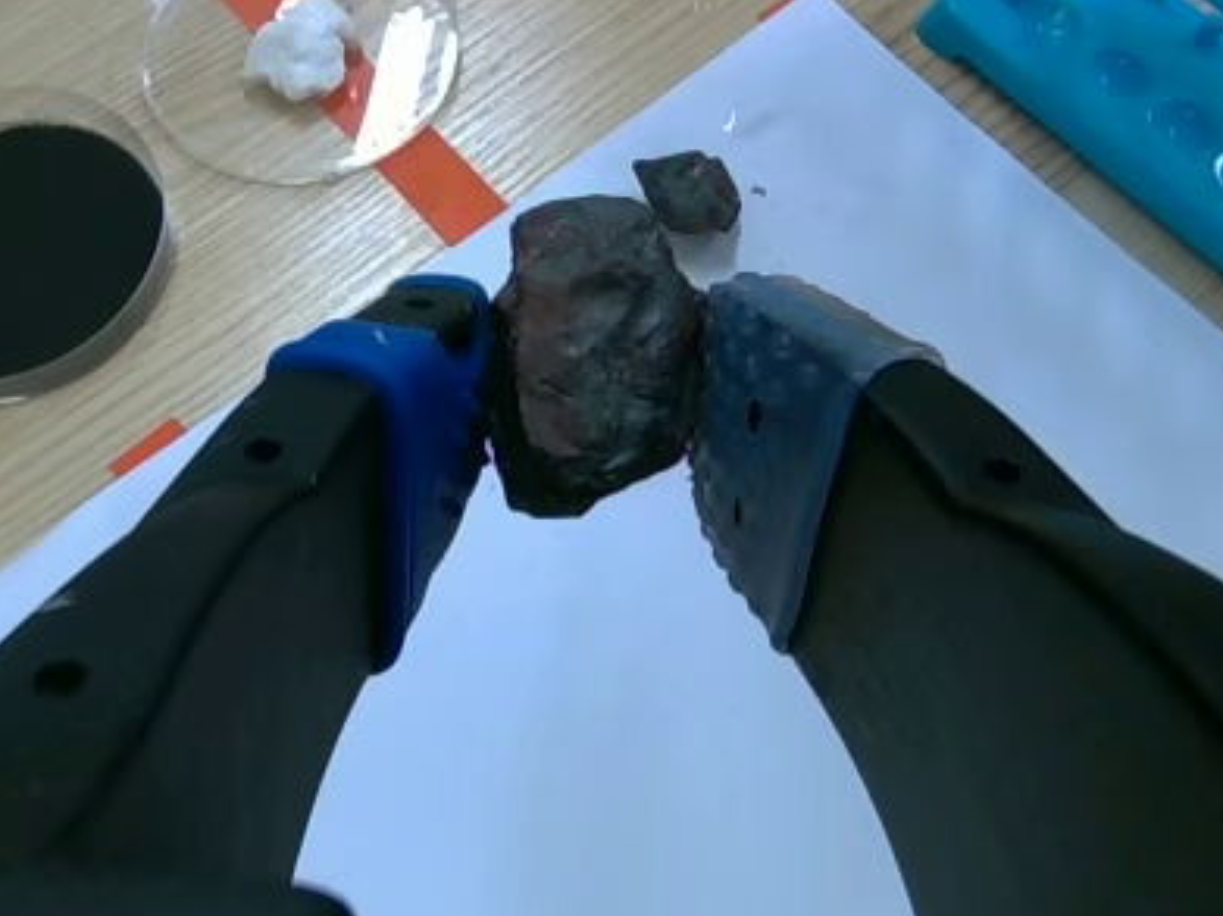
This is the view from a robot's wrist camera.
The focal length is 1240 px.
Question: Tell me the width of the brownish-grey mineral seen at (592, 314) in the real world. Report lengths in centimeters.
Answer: 2.4 centimeters

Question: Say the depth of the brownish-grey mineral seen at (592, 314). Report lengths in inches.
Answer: 5.5 inches

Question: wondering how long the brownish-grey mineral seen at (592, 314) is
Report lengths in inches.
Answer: 1.4 inches

